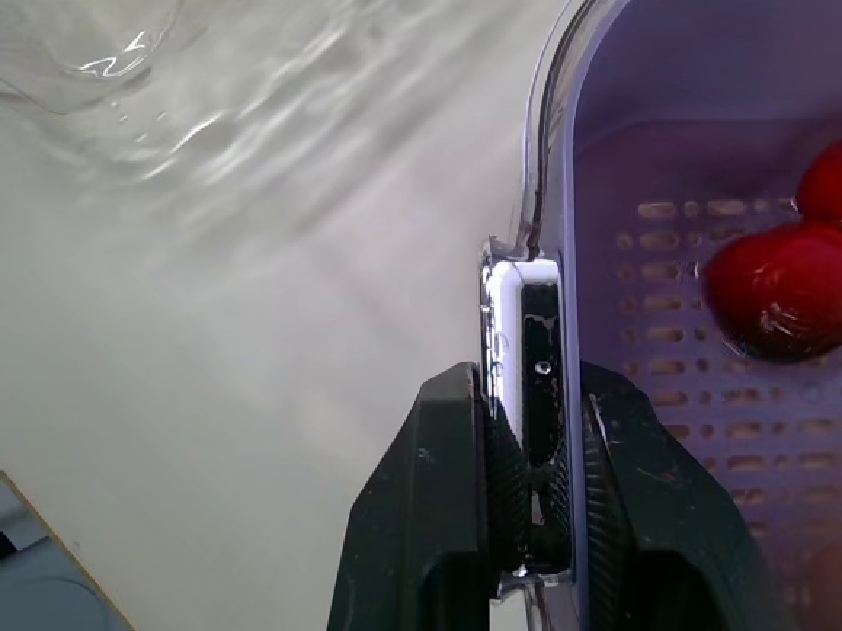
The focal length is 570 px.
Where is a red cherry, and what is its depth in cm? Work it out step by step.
Pixel: (787, 291)
Opposite edges: (770, 232), (808, 356)
Apparent size = √((808 − 770)² + (356 − 232)²) = 130 px
Physical size ≈ 2.7 cm
Depth = focal length × physical size ÷ apparent size = 570 × 2.7 ÷ 130 = 11.8 cm
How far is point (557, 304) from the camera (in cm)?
7.6
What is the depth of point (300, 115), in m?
0.158
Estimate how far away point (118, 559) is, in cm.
14.5
